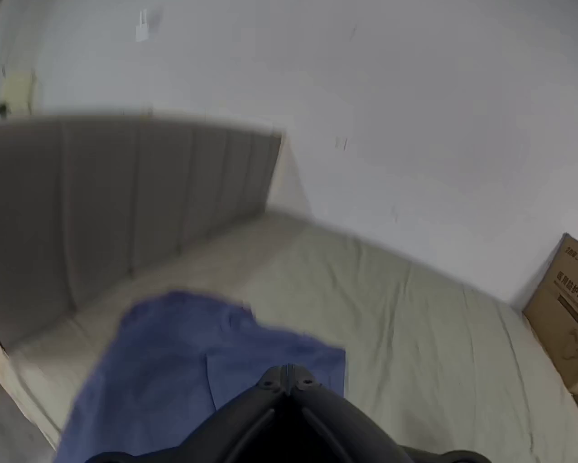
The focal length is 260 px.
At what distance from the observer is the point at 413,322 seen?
0.614m

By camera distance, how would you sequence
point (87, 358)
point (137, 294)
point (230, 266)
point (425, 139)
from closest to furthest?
point (87, 358) → point (137, 294) → point (230, 266) → point (425, 139)

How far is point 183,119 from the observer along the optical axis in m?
0.496

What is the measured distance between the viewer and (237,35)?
106.7cm

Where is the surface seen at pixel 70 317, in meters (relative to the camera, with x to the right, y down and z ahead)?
(-0.386, 0.138, 0.328)

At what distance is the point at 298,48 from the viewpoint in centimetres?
101.7

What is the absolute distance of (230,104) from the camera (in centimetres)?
118.4

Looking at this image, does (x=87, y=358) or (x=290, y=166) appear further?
(x=290, y=166)

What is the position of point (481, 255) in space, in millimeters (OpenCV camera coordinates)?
(924, 91, 1016)

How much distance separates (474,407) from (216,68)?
64.32 inches

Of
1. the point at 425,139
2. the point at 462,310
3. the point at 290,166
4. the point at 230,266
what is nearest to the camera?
the point at 230,266

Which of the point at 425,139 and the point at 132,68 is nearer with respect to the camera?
the point at 425,139

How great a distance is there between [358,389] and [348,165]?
0.940m

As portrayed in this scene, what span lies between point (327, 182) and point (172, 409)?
1063mm

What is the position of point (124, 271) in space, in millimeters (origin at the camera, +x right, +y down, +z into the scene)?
(-343, 76, 463)

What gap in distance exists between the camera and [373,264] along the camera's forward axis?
905 millimetres

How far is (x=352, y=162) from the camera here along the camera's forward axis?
1103mm

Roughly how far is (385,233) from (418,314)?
1.755 ft

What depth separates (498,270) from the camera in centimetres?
99.9

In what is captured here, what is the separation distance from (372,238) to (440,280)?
36.6cm

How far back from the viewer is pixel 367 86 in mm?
989

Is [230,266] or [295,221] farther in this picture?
[295,221]

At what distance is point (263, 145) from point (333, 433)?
95.0 centimetres
